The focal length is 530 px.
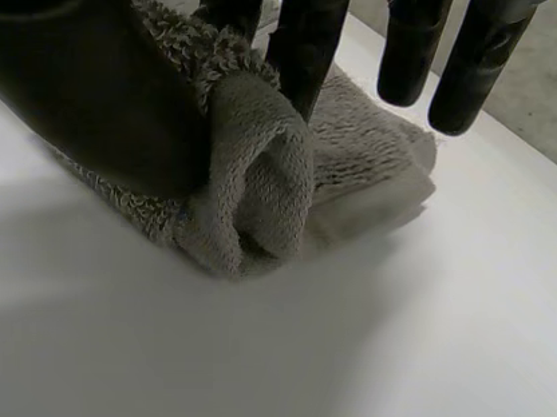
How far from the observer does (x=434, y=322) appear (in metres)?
0.267

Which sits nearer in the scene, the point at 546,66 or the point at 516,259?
the point at 516,259

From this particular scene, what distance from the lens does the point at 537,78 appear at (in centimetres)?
56.5

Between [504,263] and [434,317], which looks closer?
[434,317]

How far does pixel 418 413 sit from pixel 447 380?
2.9 cm

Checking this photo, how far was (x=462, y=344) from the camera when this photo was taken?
0.265 metres

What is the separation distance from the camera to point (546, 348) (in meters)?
0.292

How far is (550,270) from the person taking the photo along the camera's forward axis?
345 millimetres

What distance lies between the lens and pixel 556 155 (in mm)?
564

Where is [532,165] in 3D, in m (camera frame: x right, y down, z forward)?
(0.232, -0.039, 0.500)

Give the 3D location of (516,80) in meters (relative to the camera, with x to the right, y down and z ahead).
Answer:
(0.248, -0.133, 0.576)

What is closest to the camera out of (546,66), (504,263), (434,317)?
(434,317)

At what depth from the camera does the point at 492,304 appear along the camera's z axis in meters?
0.298

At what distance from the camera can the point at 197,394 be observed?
188mm

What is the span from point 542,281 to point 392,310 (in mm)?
129

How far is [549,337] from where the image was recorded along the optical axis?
29.9 centimetres

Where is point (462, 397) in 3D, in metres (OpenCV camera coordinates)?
(0.084, 0.087, 0.241)

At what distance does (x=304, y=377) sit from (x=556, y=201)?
0.323 metres

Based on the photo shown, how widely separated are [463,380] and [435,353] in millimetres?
17

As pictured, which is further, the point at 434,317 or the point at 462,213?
the point at 462,213

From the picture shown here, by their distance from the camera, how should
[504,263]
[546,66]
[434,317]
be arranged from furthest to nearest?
[546,66] > [504,263] > [434,317]
